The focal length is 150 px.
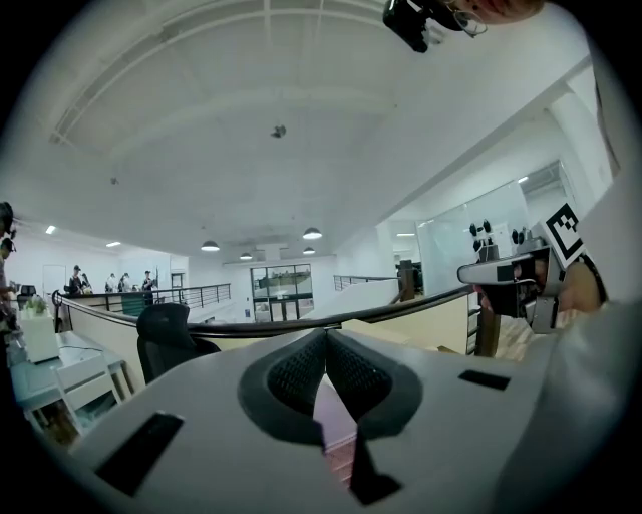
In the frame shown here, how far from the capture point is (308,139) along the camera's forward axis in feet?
7.712

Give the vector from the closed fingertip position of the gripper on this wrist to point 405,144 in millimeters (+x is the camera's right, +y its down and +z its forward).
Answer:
(1162, -1627, 1593)

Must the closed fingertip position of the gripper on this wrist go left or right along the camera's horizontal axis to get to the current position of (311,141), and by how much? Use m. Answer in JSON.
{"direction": "left", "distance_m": 0.221}

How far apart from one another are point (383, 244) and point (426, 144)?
2.442 metres

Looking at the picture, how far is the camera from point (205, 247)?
11.726 feet

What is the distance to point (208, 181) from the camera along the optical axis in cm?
282.6

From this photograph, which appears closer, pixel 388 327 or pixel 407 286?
pixel 388 327

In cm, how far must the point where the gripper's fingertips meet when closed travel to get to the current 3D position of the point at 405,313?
75.8

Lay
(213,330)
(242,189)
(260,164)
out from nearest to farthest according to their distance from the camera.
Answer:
(213,330)
(260,164)
(242,189)

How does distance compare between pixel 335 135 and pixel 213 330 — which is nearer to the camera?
pixel 213 330

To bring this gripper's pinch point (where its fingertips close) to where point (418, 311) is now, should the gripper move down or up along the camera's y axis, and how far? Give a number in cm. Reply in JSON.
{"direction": "down", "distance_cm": 24.4}

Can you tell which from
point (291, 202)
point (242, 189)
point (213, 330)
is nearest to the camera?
point (213, 330)

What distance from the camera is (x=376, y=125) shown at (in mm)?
2090

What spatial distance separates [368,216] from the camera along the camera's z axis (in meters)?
3.241

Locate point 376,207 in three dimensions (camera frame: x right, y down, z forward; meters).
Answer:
(1.060, -0.946, 2.830)

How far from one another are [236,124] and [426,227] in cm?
503.6

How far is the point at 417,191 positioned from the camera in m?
1.790

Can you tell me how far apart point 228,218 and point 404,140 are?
16.609ft

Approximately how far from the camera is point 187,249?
4.409 meters

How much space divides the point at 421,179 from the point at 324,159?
207.1 cm

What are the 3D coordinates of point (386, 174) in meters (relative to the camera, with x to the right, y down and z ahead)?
(1.088, -1.385, 2.300)

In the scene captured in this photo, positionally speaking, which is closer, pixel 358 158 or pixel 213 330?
pixel 213 330

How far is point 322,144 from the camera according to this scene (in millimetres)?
2495

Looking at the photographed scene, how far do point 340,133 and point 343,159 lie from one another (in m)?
0.702

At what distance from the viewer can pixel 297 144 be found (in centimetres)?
243.9

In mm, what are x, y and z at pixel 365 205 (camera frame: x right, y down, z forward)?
(965, -1129, 3271)

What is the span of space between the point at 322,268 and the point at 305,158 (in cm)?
456.6
